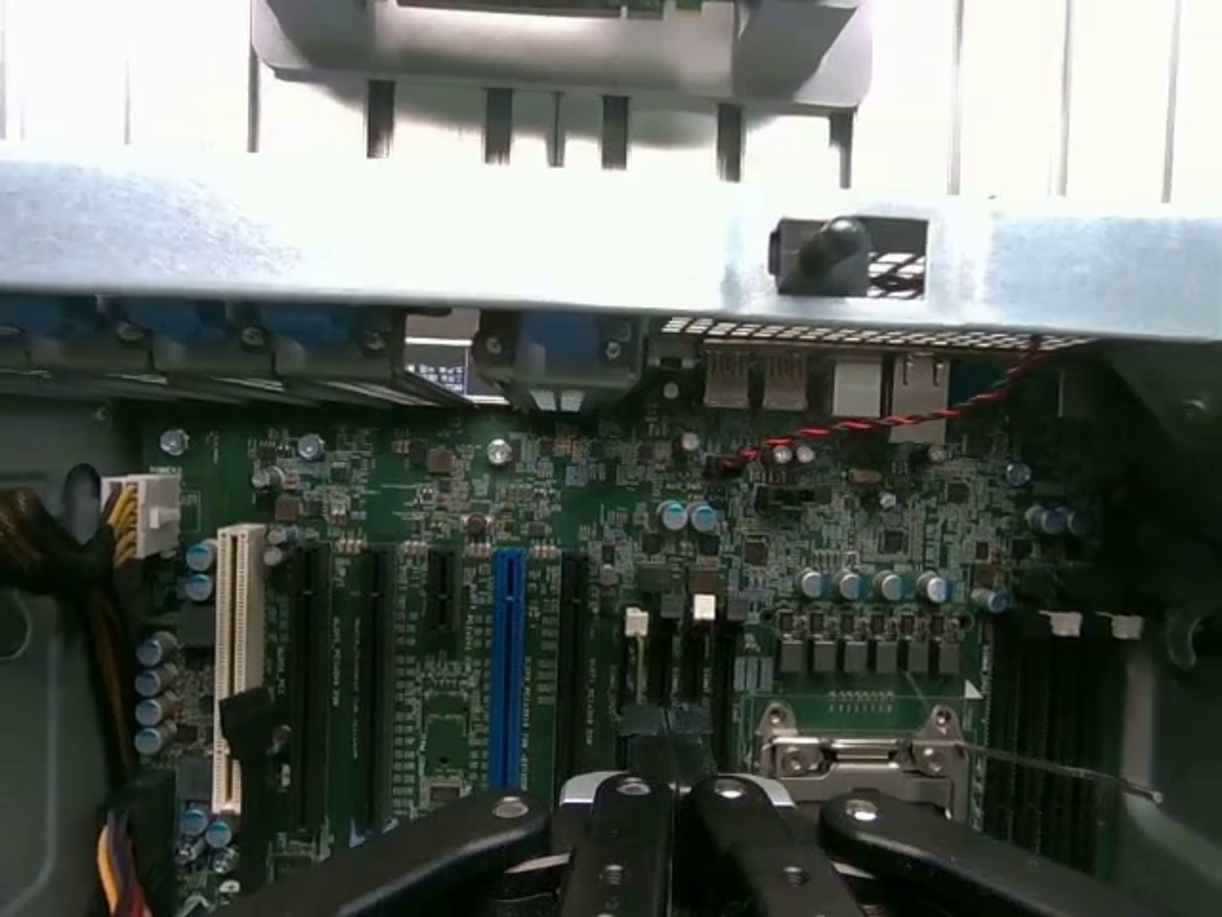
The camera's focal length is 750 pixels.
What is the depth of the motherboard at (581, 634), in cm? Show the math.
True size ≈ 29.4 cm
Edges: (142, 651), (1092, 615)
Size in the image = √((1092 - 142)² + (651 - 615)²) = 951 px
Distance = focal length × true size / size in the image = 750 × 29.4 / 951 = 23.2 cm
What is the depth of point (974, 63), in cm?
26.1
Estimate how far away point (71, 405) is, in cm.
20.9
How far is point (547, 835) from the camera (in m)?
0.09
